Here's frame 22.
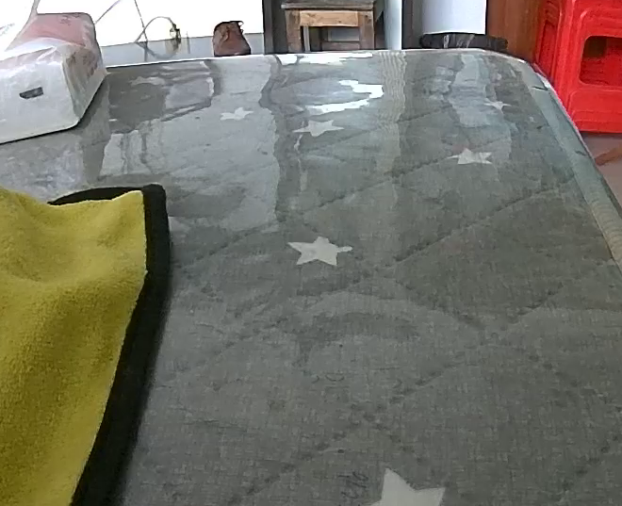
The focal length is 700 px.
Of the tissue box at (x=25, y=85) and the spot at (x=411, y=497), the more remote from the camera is the tissue box at (x=25, y=85).
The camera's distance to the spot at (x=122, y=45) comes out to 95.1 inches.
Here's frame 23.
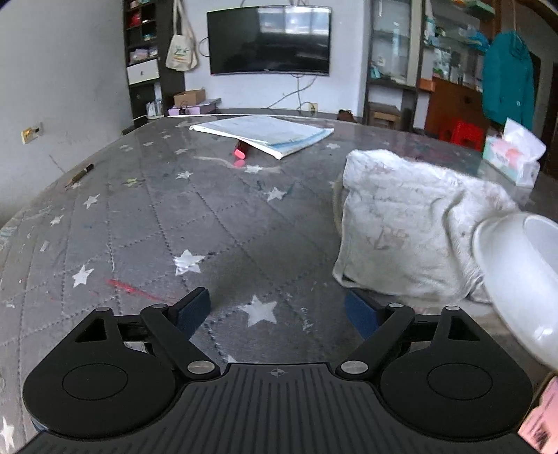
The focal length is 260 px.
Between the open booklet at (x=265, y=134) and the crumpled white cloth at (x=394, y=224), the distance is 10.0 inches.
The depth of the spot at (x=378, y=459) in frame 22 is 6.9 inches.
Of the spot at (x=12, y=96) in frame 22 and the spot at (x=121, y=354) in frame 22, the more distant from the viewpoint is the spot at (x=12, y=96) in frame 22.
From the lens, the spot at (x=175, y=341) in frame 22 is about 8.9 inches away.
